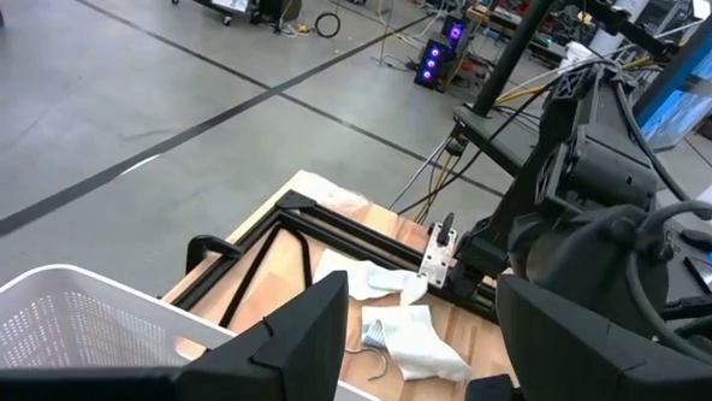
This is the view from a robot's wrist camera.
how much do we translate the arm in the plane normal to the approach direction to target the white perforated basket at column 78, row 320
32.2cm to the left and 17.2cm down.
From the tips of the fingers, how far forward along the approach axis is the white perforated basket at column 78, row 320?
23.2cm.
